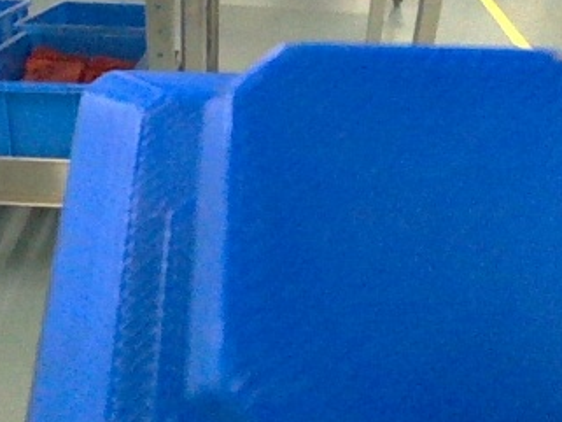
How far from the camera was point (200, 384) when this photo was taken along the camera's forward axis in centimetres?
5.7

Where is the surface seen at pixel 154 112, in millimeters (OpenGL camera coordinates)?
(-15, 12, -82)

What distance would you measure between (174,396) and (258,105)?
0.093 feet

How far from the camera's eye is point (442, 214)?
0.06 meters

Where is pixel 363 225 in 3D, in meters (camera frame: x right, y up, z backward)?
(0.007, -0.001, -0.063)

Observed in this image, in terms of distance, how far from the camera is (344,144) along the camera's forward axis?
0.215 feet

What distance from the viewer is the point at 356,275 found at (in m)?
0.06

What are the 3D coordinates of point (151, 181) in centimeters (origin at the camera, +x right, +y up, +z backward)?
(-1.4, 0.3, -7.7)

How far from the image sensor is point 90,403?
67 mm

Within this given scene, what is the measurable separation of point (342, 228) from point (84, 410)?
0.03 metres

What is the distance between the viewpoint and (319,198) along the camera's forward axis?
6.3cm

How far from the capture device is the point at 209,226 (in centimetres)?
6.2

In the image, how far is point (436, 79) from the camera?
6.9 cm

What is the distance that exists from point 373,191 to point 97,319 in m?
0.03

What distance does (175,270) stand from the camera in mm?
72
